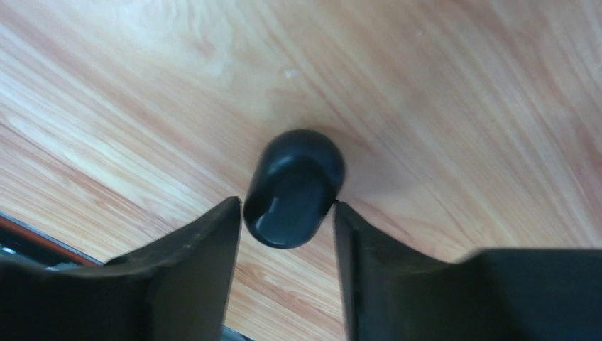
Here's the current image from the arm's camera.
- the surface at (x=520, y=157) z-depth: 14 centimeters
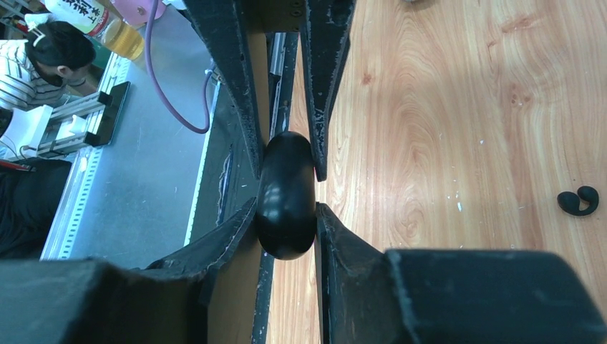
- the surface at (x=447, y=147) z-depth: 32 centimeters
